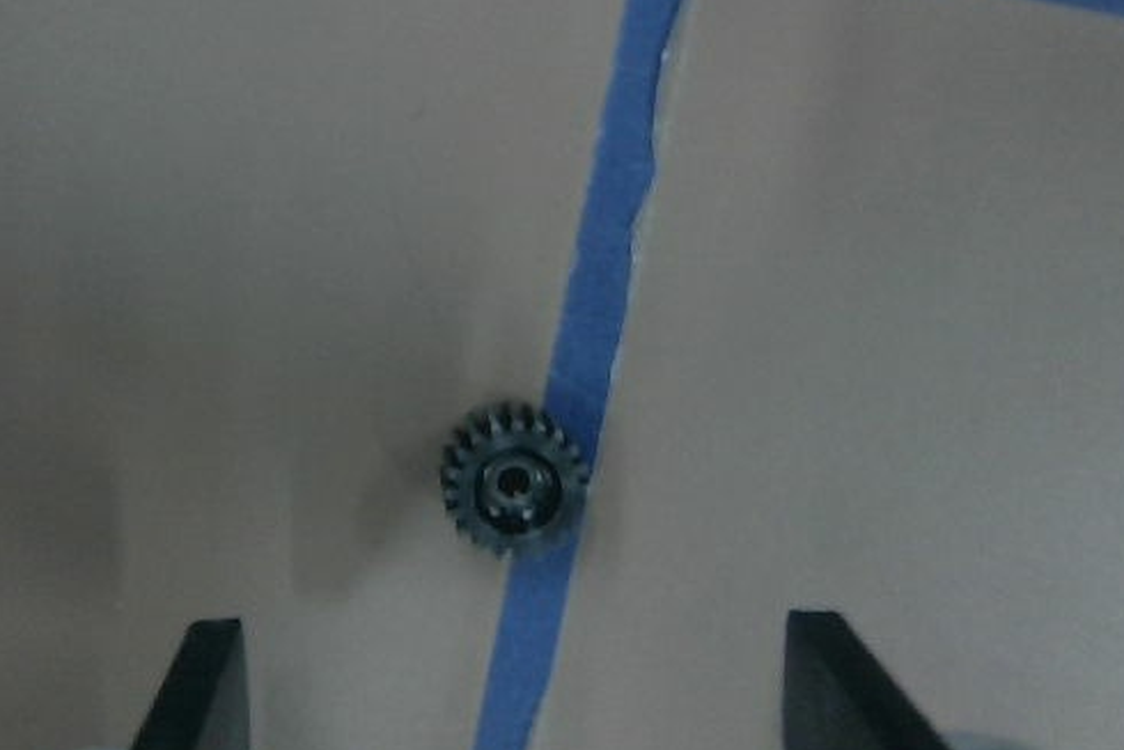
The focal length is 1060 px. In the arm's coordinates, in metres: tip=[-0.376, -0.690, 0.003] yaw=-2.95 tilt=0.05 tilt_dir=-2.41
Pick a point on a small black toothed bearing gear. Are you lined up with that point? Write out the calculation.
Small black toothed bearing gear: at (517, 475)
Spot straight below the gripper: (500, 614)
Gap right in the picture: about 0.003 m
Gap up in the picture: about 0.025 m
Picture right, in the arm's axes = (cos(yaw), sin(yaw)) = (cos(-2.95), sin(-2.95)) = (-0.982, -0.190)
Picture up, in the arm's axes = (-sin(yaw), cos(yaw)) = (0.190, -0.982)
Move = gap right * picture right + gap up * picture up = 0.003 * (-0.982, -0.190) + 0.025 * (0.190, -0.982) = (0.002, -0.025) m
New position = tip + move = (-0.376, -0.690) + (0.002, -0.025) = (-0.374, -0.715) m
Distance to move = sqrt(0.002^2 + (-0.025)^2) = 0.025 m
Lined up (within 0.02 m)? 0.025 >= 0.02, so no
